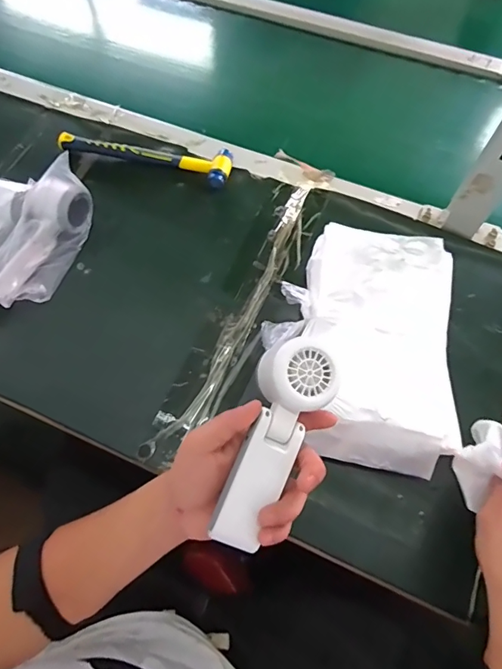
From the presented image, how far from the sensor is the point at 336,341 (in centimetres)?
45.0

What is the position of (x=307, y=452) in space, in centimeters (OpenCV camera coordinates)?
(4.4, 9.2, 34.6)

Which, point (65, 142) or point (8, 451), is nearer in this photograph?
point (65, 142)

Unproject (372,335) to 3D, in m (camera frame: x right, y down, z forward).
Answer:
(0.124, 0.001, 0.448)

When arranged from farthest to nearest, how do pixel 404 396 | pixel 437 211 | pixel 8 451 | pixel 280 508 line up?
pixel 8 451
pixel 437 211
pixel 404 396
pixel 280 508

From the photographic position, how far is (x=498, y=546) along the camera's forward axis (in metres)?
0.364

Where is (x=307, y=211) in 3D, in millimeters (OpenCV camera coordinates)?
(73, -160, 568)

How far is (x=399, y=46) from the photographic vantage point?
2.370 feet

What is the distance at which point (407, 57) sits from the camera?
0.725m

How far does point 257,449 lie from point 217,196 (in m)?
0.383

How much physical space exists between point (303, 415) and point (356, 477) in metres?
0.130

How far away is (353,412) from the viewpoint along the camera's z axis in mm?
425

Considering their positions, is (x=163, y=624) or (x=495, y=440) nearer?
(x=495, y=440)

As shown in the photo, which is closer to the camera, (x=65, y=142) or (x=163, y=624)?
(x=163, y=624)

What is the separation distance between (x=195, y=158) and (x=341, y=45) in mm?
383

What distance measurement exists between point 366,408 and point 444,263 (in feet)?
0.614

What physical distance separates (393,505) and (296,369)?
0.667 ft

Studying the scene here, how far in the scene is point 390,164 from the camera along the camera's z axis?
643mm

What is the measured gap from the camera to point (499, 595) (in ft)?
1.144

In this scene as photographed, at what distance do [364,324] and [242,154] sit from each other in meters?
0.319

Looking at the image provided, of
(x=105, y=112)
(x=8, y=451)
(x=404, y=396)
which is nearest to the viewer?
(x=404, y=396)

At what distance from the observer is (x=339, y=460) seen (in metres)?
0.436

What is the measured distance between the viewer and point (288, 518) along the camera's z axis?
1.097 ft
